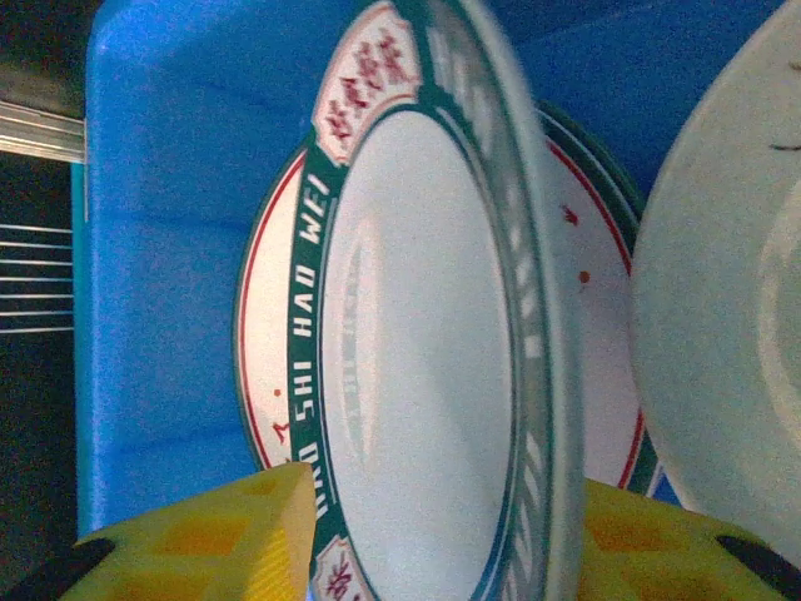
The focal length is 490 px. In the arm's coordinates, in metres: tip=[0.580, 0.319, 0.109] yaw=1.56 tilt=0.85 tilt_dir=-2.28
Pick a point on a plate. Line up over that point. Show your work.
Plate: pixel (716, 266)
Going straight down, the gripper lands at: (532, 441)
Gap right in the picture ≈ 0.044 m
Gap up in the picture ≈ 0.042 m
Picture right, in the arm's axes = (cos(yaw), sin(yaw)) = (cos(1.56), sin(1.56)) = (0.011, 1.000)
Picture up, in the arm's axes = (-sin(yaw), cos(yaw)) = (-1.000, 0.011)
Move = gap right × picture right + gap up × picture up = 0.044 × (0.011, 1.000) + 0.042 × (-1.000, 0.011) = (-0.042, 0.044) m
Target = tip + move = (0.580, 0.319) + (-0.042, 0.044) = (0.538, 0.363) m
Distance to move = √((-0.042)² + 0.044²) = 0.061 m
Already lined up (within 0.02 m)? 0.061 ≥ 0.02, so no
